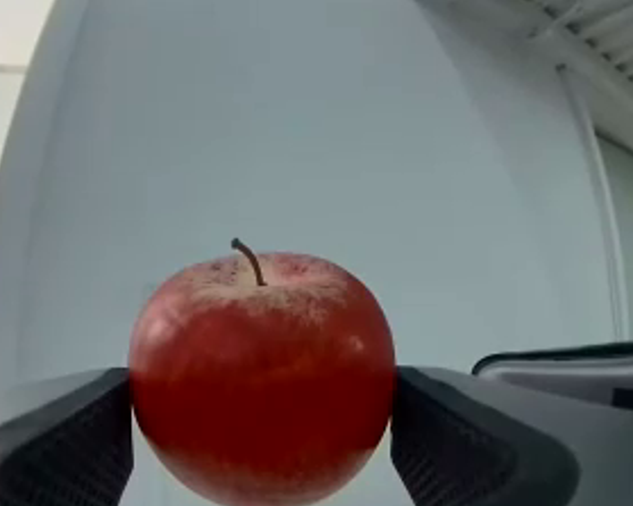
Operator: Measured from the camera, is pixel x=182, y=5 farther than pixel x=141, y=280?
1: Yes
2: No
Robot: 1
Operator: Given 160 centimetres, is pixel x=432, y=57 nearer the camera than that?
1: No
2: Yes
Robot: 2
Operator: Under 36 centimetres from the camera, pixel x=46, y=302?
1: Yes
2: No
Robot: 2
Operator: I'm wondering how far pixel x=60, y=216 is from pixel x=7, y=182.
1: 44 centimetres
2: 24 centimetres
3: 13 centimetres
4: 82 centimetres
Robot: 3
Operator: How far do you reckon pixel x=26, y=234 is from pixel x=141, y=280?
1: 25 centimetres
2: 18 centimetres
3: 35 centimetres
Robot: 1
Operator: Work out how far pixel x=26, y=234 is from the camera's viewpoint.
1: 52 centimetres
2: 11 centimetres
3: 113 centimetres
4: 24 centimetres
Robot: 1
